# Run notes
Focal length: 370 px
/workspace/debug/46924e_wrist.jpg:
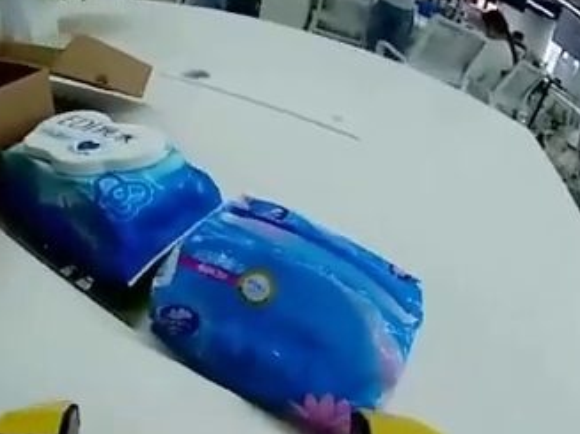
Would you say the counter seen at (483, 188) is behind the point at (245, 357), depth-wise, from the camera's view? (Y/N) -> Y
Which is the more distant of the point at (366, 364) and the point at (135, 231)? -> The point at (135, 231)
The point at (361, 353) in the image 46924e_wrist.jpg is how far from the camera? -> Roughly 0.163 m
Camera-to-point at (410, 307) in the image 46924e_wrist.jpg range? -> Roughly 0.190 m
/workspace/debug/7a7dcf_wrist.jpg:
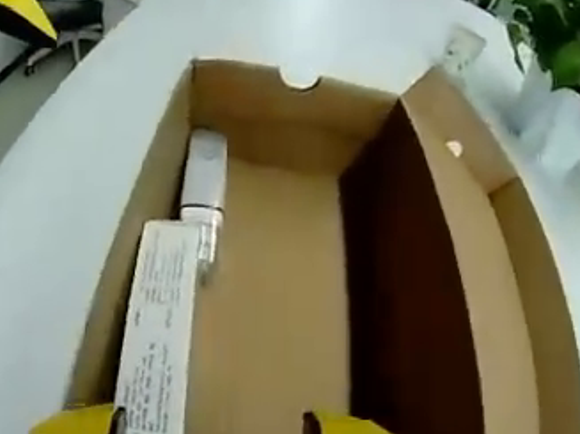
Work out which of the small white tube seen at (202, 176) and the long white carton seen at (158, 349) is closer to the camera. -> The long white carton
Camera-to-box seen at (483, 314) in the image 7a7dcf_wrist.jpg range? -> Roughly 0.159 m
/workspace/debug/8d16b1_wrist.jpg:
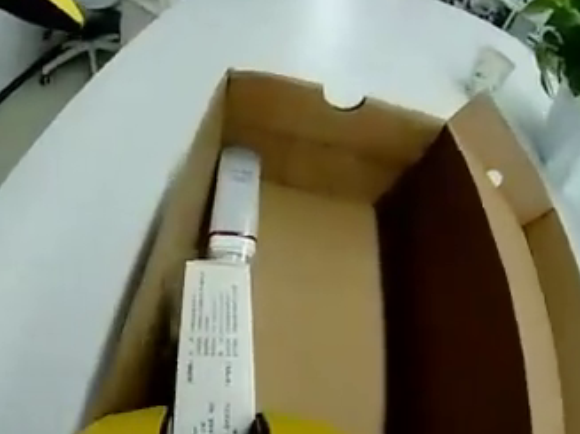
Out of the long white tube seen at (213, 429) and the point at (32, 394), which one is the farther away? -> The point at (32, 394)
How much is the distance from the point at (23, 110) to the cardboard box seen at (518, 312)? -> Roughly 2.015 m
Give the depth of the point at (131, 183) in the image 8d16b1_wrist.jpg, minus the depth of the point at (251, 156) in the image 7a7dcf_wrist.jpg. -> -0.042 m
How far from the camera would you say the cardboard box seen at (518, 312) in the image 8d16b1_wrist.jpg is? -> Roughly 0.144 m
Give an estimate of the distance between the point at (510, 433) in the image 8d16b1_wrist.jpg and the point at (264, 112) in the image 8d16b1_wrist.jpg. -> Roughly 0.225 m
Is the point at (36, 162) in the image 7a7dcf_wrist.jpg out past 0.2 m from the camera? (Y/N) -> Y
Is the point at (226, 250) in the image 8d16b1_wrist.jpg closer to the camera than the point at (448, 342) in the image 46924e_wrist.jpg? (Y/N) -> Y
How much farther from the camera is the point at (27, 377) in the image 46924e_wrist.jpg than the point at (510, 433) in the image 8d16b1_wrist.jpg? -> 0.033 m
